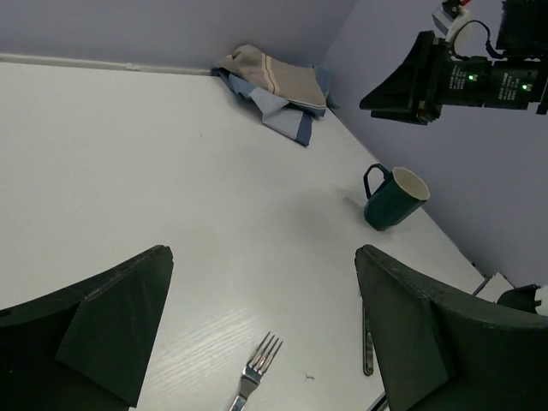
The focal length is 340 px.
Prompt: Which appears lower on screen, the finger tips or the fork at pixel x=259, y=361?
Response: In the shot, the fork at pixel x=259, y=361 appears lower than the finger tips.

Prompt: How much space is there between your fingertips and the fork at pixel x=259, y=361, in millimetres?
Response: The distance from the fingertips to the fork at pixel x=259, y=361 is 293 millimetres.

